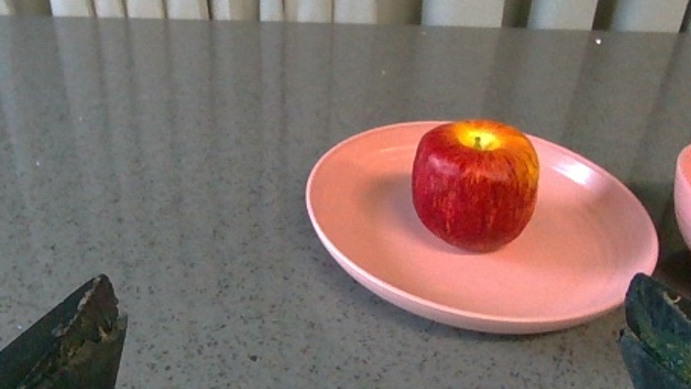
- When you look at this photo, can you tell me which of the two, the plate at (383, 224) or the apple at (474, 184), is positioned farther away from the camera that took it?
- The plate.
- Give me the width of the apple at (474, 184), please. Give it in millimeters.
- Approx. 66 millimeters.
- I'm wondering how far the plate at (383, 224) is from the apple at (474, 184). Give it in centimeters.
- Approx. 7.5 centimeters.
